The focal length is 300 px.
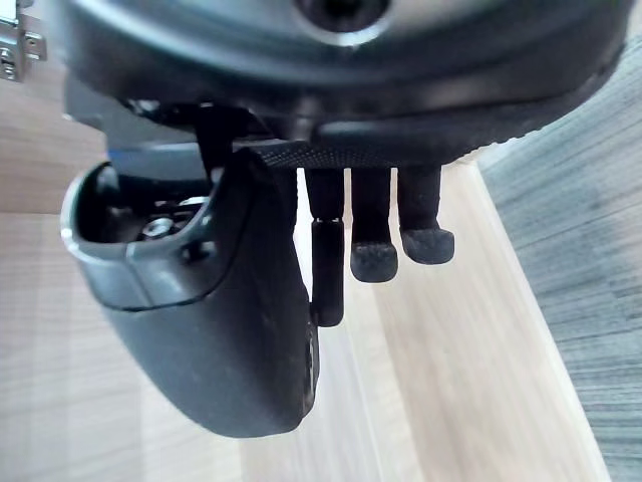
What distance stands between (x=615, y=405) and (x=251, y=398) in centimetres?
64.7

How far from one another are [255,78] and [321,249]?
93 millimetres

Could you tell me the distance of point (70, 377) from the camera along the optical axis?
0.40 meters

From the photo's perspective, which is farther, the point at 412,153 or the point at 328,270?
the point at 328,270

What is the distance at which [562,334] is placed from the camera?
51.5cm

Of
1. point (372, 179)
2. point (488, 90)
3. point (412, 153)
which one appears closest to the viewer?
point (488, 90)

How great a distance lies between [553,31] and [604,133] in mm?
605

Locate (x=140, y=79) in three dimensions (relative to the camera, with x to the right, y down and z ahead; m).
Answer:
(-0.025, -0.022, 0.041)

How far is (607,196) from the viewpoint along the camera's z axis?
468 millimetres

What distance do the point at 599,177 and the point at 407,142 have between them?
1.941 feet

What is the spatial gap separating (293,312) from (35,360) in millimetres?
503

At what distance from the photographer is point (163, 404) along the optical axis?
0.44 m

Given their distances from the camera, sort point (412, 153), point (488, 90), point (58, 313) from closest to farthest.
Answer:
point (488, 90), point (412, 153), point (58, 313)

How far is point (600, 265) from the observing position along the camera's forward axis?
1.567ft

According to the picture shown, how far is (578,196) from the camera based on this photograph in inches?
19.64

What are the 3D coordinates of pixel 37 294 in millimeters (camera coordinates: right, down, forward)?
(-393, 66, 409)

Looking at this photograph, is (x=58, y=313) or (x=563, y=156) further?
(x=563, y=156)

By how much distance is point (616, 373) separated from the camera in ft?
1.51

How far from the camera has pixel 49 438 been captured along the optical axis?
366 millimetres

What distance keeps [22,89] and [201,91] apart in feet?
1.13

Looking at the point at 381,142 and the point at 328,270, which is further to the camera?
the point at 328,270

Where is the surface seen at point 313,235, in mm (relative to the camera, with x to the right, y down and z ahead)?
(-6, -4, 132)

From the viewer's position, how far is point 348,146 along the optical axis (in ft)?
0.21
